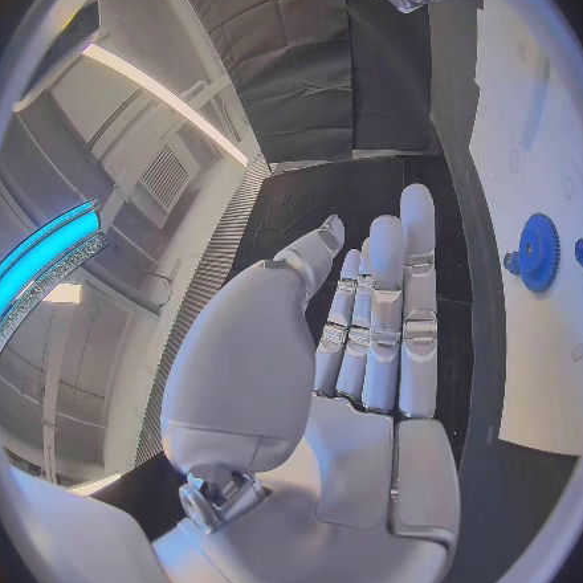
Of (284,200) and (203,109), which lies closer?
(284,200)

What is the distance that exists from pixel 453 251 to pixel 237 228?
1378 mm

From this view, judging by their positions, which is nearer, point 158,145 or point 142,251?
point 158,145

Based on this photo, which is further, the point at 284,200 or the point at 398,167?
the point at 284,200

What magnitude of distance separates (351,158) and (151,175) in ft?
5.738

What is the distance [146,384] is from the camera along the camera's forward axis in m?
0.996

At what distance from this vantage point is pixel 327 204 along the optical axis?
1.002 metres

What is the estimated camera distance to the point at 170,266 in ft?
4.580

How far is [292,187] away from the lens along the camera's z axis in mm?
1207

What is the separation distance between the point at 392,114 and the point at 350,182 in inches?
16.61

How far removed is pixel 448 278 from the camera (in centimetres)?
60.6

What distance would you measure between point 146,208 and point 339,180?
1.720m

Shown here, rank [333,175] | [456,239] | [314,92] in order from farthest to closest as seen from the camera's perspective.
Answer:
[333,175] > [314,92] > [456,239]

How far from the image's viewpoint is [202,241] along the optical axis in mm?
1389

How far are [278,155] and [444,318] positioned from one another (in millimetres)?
1392

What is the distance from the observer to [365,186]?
932 mm

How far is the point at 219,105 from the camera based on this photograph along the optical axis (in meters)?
1.840

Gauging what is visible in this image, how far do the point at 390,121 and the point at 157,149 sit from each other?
1.750m

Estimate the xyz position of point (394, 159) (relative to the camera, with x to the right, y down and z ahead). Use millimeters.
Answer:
(646, -674, 912)

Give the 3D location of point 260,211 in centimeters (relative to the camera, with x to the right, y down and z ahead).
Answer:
(-23.1, -47.3, 126.8)

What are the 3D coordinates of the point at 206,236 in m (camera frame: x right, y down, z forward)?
(-0.725, -0.372, 1.403)

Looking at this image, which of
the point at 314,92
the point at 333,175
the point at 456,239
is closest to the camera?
the point at 456,239

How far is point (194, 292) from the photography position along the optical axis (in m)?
1.198
